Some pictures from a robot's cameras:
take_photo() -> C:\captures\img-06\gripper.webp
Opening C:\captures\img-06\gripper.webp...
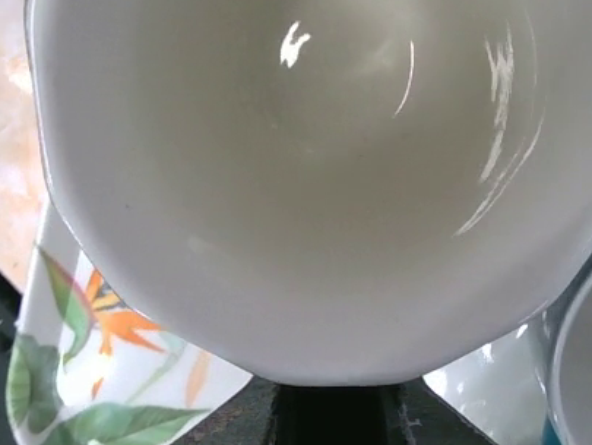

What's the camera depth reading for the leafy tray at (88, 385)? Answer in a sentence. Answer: The camera sees the leafy tray at (88, 385) at a depth of 11.0 inches.
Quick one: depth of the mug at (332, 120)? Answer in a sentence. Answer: The camera sees the mug at (332, 120) at a depth of 4.3 inches.
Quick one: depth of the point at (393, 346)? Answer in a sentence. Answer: The camera sees the point at (393, 346) at a depth of 3.5 inches.
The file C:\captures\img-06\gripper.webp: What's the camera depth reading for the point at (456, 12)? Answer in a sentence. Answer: The point at (456, 12) appears at a camera distance of 3.8 inches.
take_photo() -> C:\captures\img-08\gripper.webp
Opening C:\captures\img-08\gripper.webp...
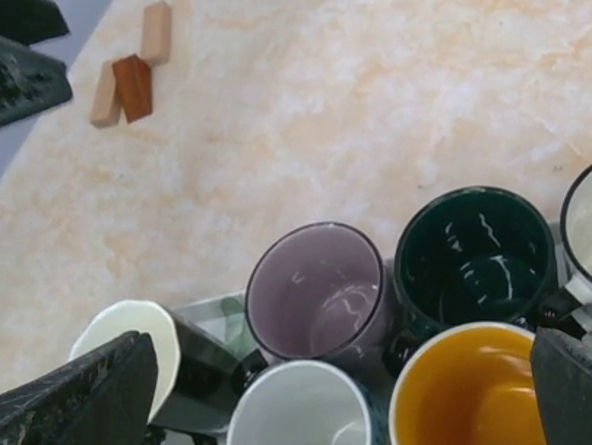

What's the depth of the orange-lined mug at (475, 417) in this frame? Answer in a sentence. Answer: From where the picture was taken, the orange-lined mug at (475, 417) is about 12.0 inches away.
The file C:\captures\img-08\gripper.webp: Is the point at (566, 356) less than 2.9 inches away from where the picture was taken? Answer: no
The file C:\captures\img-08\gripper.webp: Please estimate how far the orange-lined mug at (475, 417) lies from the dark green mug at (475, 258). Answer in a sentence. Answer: A straight line from the orange-lined mug at (475, 417) to the dark green mug at (475, 258) would be 5.2 inches long.
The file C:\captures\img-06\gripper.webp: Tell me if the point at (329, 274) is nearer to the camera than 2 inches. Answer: no
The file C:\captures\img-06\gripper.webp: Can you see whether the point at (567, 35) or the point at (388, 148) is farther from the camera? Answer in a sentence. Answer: When the point at (567, 35) and the point at (388, 148) are compared by camera distance, the farther is the point at (388, 148).
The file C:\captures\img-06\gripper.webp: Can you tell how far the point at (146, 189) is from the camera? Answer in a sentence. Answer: Relative to the camera, the point at (146, 189) sits at a depth of 3.7 inches.
